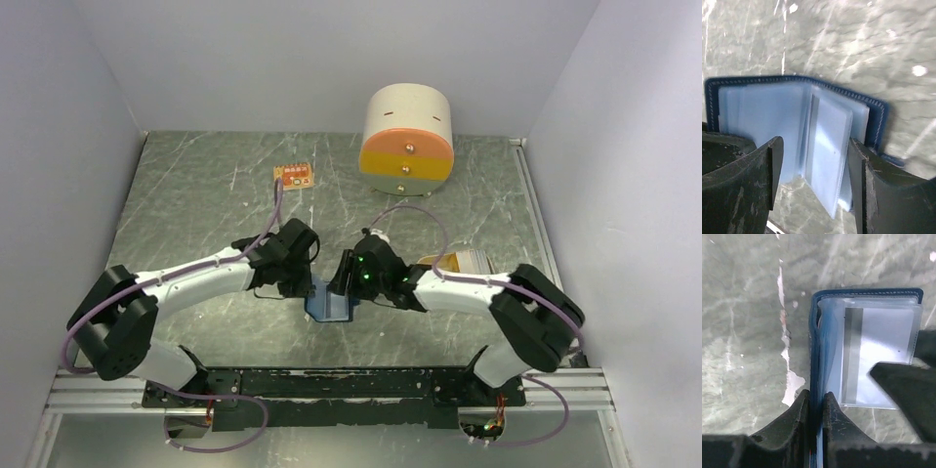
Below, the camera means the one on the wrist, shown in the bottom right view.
Prompt: Please report the distance between the lens and the card holder near (866, 293).
A: 11.4 cm B: 17.0 cm
Response: B

Prompt: Figure out whether the card holder near (866, 293) lies left or right of the hand.
A: left B: right
Response: B

